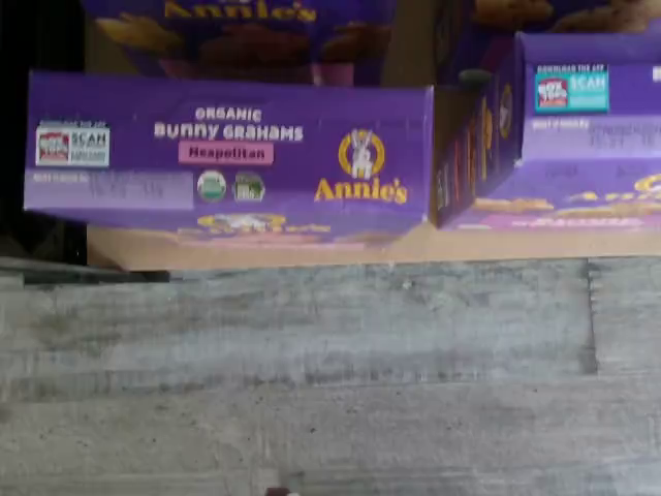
the spot at pixel (32,109) camera range (centimetres):
21.2
farther item, the spot at pixel (594,175) vs the spot at pixel (125,73):
spot at pixel (125,73)
depth at the spot at pixel (501,96) (centimetres):
23.6
